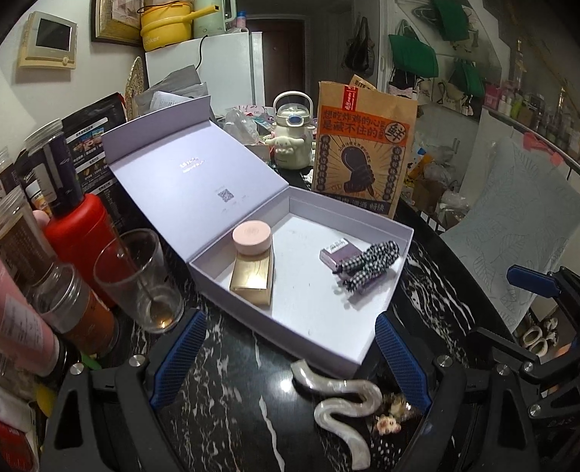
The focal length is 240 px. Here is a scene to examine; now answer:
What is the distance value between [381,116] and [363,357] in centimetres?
31.0

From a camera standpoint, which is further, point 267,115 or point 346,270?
point 267,115

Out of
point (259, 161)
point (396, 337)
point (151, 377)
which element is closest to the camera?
point (151, 377)

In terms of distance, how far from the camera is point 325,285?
1.001ft

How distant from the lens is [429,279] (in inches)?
12.16

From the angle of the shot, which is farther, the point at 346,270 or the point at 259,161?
the point at 259,161

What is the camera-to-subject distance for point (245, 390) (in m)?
0.202

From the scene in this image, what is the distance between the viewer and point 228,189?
13.42 inches

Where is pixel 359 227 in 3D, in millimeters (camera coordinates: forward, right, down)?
(363, 111, -14)

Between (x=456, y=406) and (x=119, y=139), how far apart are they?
1.430ft

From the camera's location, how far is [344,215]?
36.9 cm

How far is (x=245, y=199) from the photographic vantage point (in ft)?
1.129

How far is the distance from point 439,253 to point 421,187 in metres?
1.624

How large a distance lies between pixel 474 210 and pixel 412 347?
870 mm

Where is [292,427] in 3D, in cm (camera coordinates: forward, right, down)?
(17.2, 0.2, 18.5)

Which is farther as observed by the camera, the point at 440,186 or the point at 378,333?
the point at 440,186

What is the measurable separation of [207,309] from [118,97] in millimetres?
361

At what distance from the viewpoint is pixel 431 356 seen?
0.069m

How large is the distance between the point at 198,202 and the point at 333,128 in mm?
224

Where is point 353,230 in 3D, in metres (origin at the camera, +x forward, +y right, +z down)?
(0.373, 0.103, -0.009)

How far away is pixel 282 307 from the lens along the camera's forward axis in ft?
0.918

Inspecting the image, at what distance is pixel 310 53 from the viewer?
110.70 inches

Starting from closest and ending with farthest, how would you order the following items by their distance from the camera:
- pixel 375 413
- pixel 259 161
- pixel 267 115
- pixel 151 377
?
1. pixel 151 377
2. pixel 375 413
3. pixel 259 161
4. pixel 267 115
